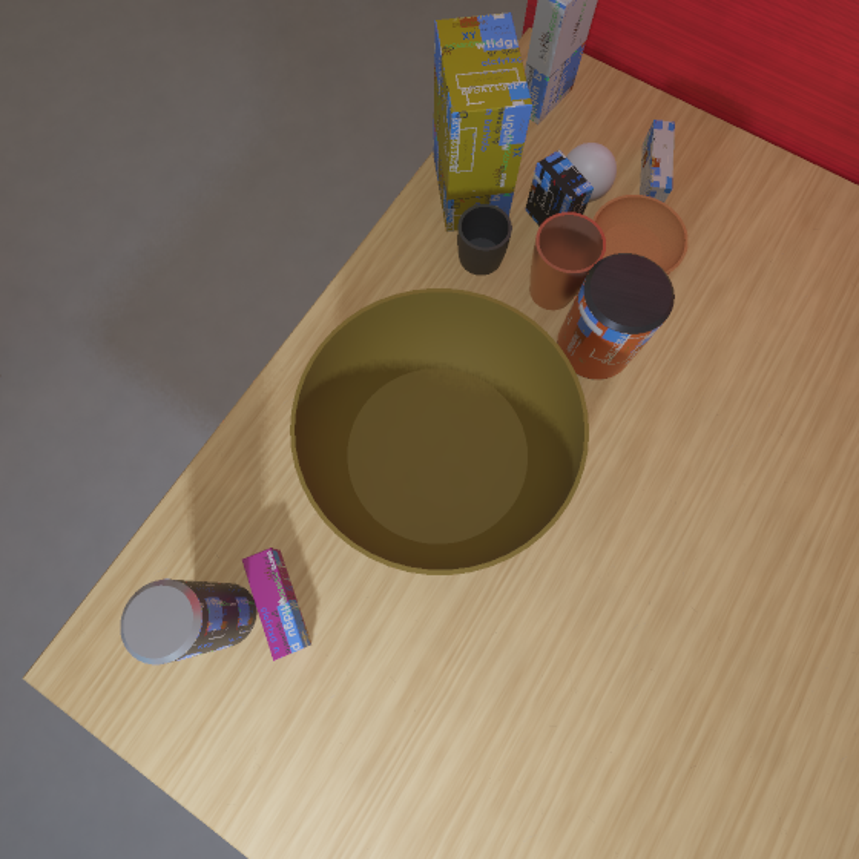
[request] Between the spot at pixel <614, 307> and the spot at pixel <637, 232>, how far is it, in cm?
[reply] 19.2 cm
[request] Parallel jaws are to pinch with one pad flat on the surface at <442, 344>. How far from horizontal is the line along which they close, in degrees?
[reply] 23 deg
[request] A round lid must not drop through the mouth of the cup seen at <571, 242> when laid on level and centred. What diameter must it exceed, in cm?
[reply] 5.7 cm
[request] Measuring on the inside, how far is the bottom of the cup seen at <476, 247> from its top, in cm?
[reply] 4.7 cm
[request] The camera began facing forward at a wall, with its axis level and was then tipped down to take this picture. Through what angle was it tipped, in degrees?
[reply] 74 deg
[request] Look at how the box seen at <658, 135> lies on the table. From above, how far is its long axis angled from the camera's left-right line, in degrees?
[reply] 82 deg
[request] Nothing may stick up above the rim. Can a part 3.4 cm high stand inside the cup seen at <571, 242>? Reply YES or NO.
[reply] YES
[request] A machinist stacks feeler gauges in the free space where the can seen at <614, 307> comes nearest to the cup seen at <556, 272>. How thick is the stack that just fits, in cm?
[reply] 0.5 cm
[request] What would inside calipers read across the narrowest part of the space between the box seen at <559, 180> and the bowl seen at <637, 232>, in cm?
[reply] 1.1 cm
